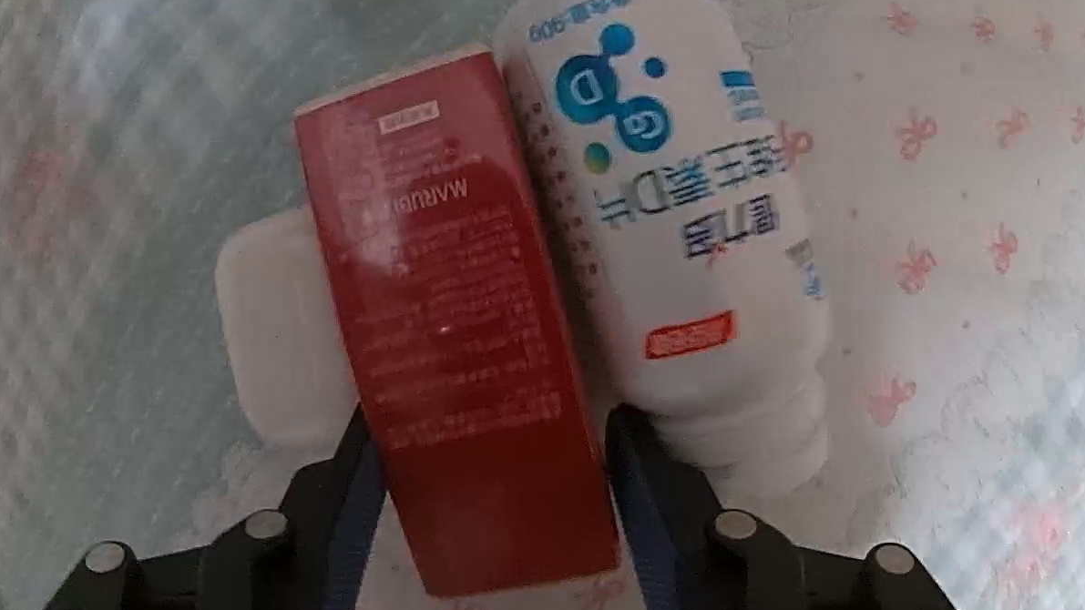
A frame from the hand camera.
The red carton sits 4 inches from the camera.
